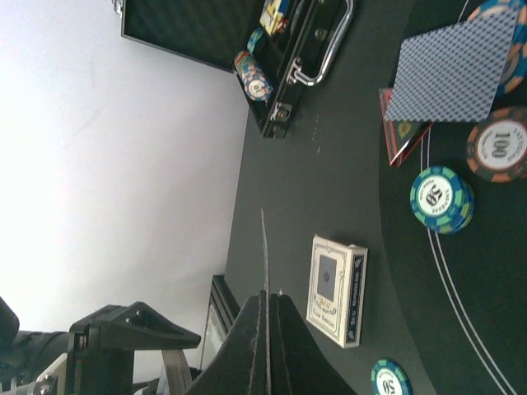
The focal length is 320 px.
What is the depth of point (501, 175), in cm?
17.5
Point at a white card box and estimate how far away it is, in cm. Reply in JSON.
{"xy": [338, 277], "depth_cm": 29.9}
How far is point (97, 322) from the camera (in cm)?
26.2
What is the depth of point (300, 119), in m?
0.42
